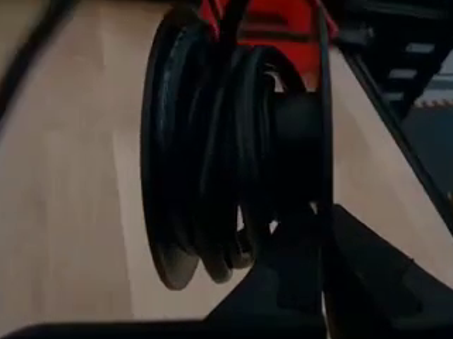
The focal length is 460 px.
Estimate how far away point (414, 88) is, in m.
0.671
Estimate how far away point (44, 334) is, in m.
0.035
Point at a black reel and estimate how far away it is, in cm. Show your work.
Position in the image: (237, 136)
Endpoints: (141, 148), (330, 148)
Size in pixels = 330 - 141 = 189 px
True size ~ 4.2 cm
Distance from the camera = focal length * true size / size in pixels = 460 * 4.2 / 189 = 10.2 cm
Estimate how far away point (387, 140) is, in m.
0.422
